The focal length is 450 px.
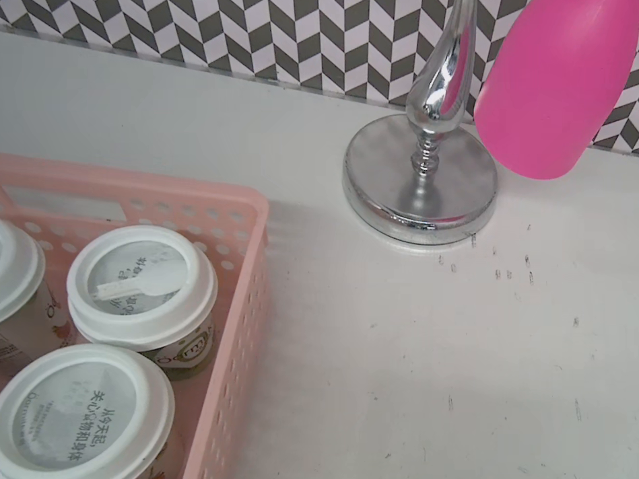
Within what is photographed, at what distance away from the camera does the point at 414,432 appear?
291 millimetres

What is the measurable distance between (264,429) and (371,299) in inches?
4.93

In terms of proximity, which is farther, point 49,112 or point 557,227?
point 49,112

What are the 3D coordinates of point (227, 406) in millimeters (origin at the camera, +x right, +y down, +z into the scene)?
(-50, 90, 263)

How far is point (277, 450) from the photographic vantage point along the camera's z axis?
287 mm

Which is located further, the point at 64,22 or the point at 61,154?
the point at 64,22

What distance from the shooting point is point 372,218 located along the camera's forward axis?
403 mm

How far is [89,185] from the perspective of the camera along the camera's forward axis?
31.3 centimetres

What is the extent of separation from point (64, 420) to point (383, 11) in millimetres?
413

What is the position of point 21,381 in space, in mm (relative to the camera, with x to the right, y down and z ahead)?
(-133, 64, 236)

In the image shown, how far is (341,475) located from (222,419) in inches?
3.30

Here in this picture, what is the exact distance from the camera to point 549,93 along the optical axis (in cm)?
25.6

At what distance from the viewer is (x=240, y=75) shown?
0.549 m

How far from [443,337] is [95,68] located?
17.15 inches

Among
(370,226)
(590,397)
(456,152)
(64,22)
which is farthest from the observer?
(64,22)

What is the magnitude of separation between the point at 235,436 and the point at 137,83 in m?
0.376

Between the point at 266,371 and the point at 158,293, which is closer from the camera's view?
the point at 158,293

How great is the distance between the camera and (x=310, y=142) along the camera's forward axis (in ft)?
1.593

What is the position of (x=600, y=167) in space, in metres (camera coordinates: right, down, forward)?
(0.317, -0.078, 0.472)

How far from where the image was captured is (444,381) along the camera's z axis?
0.315 meters

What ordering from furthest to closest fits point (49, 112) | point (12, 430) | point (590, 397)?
point (49, 112)
point (590, 397)
point (12, 430)

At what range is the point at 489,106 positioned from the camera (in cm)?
28.9

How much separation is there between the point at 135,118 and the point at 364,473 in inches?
15.03
